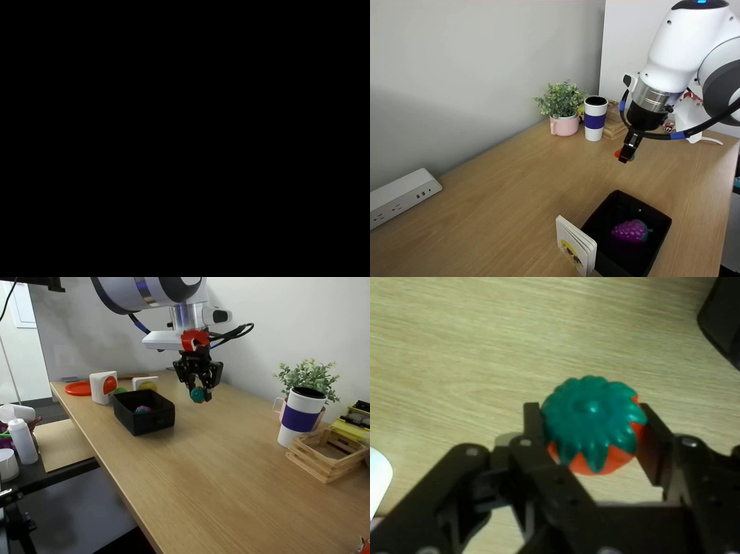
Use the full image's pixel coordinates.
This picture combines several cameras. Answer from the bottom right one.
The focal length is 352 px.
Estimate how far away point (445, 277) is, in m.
0.27
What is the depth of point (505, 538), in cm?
43.3
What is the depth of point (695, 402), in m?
0.29
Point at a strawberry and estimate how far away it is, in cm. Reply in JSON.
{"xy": [593, 415], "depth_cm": 14.3}
